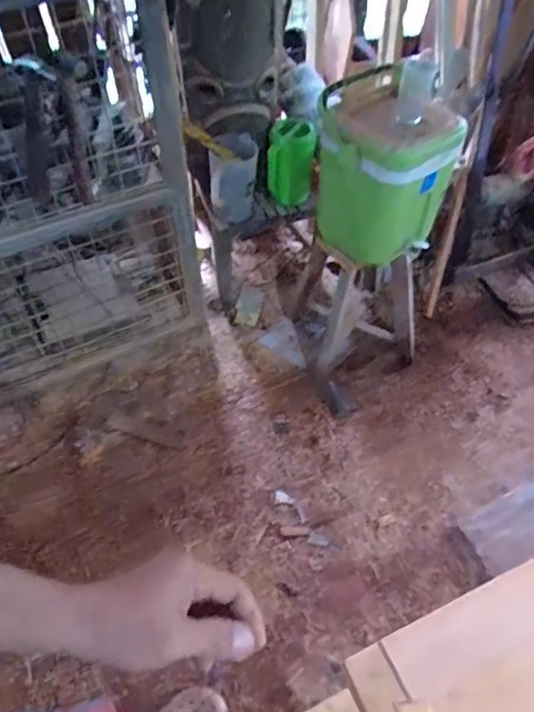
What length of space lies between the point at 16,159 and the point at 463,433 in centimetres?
142.7

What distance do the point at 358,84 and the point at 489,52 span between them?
0.914 meters

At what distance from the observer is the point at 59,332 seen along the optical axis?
162.0cm

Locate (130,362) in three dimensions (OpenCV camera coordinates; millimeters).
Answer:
(-431, 20, 1748)

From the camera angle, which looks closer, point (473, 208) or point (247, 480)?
point (247, 480)

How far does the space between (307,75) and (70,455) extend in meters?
1.299

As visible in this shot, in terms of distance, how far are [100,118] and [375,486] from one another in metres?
1.195

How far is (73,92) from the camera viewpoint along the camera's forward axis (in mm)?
1426

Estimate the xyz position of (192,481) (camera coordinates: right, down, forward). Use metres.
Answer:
(-0.215, 0.363, 1.611)

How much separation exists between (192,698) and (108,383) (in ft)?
3.000

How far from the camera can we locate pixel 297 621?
1374 mm

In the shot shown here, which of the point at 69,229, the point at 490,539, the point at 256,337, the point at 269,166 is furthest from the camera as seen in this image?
the point at 256,337

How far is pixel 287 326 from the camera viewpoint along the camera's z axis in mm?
1927

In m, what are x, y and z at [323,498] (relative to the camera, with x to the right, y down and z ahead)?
(0.159, 0.404, 1.570)

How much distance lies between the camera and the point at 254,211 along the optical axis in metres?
1.658

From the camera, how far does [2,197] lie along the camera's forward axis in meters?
1.318

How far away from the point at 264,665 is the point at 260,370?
2.776 feet

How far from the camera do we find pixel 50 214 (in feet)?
4.323

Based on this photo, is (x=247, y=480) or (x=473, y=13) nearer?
(x=247, y=480)

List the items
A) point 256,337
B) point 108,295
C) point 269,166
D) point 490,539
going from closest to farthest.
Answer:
point 490,539 < point 269,166 < point 108,295 < point 256,337

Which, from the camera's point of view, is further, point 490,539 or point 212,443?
point 212,443

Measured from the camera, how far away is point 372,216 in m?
1.361

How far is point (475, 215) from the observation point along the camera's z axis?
195.6cm
